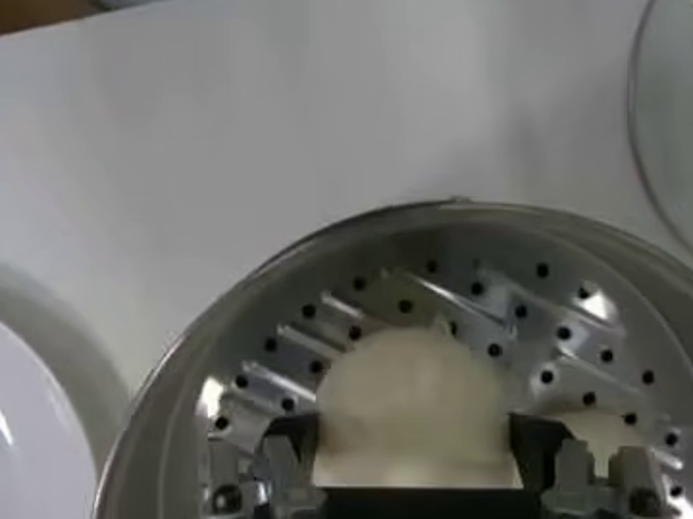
1. What is the depth value of the point at (320, 54)?
(A) 45cm
(B) 21cm
A
2. Please report the distance between the lens and the point at (509, 191).
(A) 24cm
(B) 45cm
(C) 87cm
B
3. From where this photo was taken, how far away is the point at (210, 0)?
(A) 97cm
(B) 210cm
(C) 44cm
C
4. What's the distance from my viewpoint to the point at (141, 41)?
(A) 44cm
(B) 22cm
A
